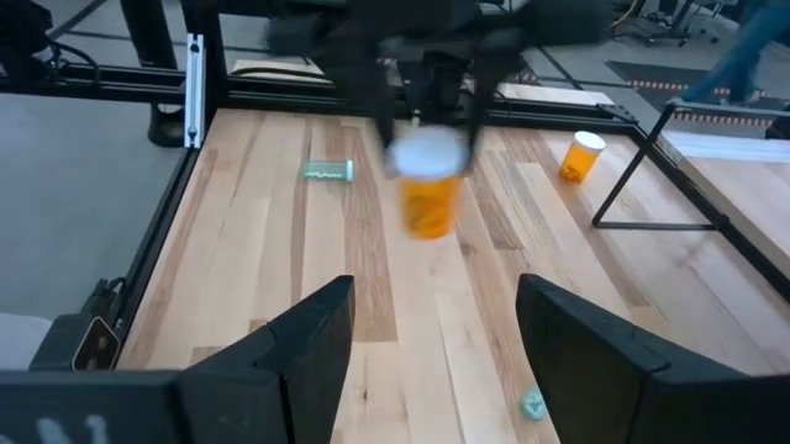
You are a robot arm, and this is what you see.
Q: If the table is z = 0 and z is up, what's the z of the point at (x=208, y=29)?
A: 0.115 m
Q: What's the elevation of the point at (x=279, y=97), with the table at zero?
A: 0.016 m
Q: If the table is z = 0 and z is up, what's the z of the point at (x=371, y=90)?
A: 0.225 m
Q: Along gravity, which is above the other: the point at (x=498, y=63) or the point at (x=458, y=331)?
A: the point at (x=498, y=63)
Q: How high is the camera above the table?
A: 0.333 m
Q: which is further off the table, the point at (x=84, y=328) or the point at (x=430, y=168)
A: the point at (x=430, y=168)
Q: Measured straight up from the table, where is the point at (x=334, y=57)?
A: 0.240 m
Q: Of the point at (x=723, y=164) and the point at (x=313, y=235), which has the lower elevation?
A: the point at (x=313, y=235)
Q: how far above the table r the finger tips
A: 0.247 m
